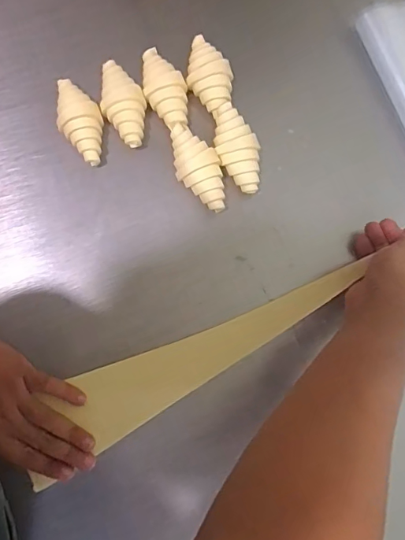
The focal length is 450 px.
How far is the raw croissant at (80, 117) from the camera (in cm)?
50.0
